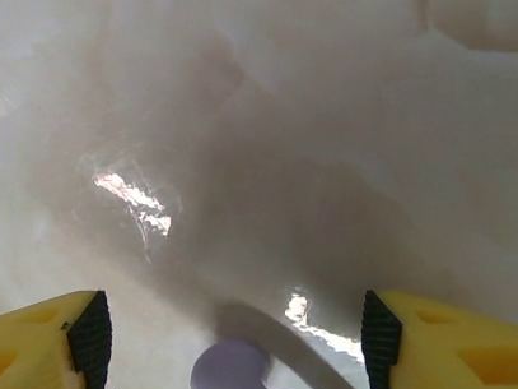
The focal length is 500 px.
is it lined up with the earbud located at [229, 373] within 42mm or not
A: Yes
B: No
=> A
